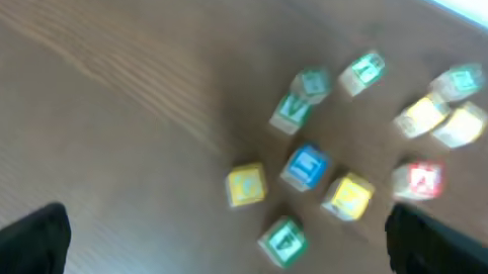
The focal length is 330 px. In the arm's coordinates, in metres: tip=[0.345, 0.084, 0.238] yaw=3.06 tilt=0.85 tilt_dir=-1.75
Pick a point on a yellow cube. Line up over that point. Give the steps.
Yellow cube: at (349, 195)
Going straight down, the gripper lands at: (194, 235)
Offset right in the picture ≈ 0.147 m
Offset up in the picture ≈ 0.037 m
Picture right, in the arm's axes = (cos(yaw), sin(yaw)) = (cos(3.06), sin(3.06)) = (-0.997, 0.082)
Picture up, in the arm's axes = (-sin(yaw), cos(yaw)) = (-0.082, -0.997)
Move = offset right × picture right + offset up × picture up = 0.147 × (-0.997, 0.082) + 0.037 × (-0.082, -0.997) = (-0.150, -0.025) m
Goal = tip + move = (0.345, 0.084) + (-0.150, -0.025) = (0.195, 0.059) m
Length of the move = √((-0.150)² + (-0.025)²) = 0.152 m
Lined up before moving (within 0.02 m)? 0.152 ≥ 0.02, so no
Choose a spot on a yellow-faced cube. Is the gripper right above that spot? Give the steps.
Yellow-faced cube: at (244, 181)
Going straight down, the gripper lands at: (194, 235)
Offset right in the picture ≈ 0.044 m
Offset up in the picture ≈ 0.049 m
Picture right, in the arm's axes = (cos(yaw), sin(yaw)) = (cos(3.06), sin(3.06)) = (-0.997, 0.082)
Picture up, in the arm's axes = (-sin(yaw), cos(yaw)) = (-0.082, -0.997)
Move = offset right × picture right + offset up × picture up = 0.044 × (-0.997, 0.082) + 0.049 × (-0.082, -0.997) = (-0.048, -0.045) m
Goal = tip + move = (0.345, 0.084) + (-0.048, -0.045) = (0.297, 0.039) m
Length of the move = √((-0.048)² + (-0.045)²) = 0.066 m
Lined up (within 0.02 m)? 0.066 ≥ 0.02, so no
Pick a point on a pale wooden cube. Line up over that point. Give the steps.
Pale wooden cube: at (291, 114)
Going straight down, the gripper lands at: (194, 235)
Offset right in the picture ≈ 0.095 m
Offset up in the picture ≈ 0.119 m
Picture right, in the arm's axes = (cos(yaw), sin(yaw)) = (cos(3.06), sin(3.06)) = (-0.997, 0.082)
Picture up, in the arm's axes = (-sin(yaw), cos(yaw)) = (-0.082, -0.997)
Move = offset right × picture right + offset up × picture up = 0.095 × (-0.997, 0.082) + 0.119 × (-0.082, -0.997) = (-0.104, -0.111) m
Goal = tip + move = (0.345, 0.084) + (-0.104, -0.111) = (0.241, -0.027) m
Length of the move = √((-0.104)² + (-0.111)²) = 0.152 m
Lined up before moving (within 0.02 m)? 0.152 ≥ 0.02, so no
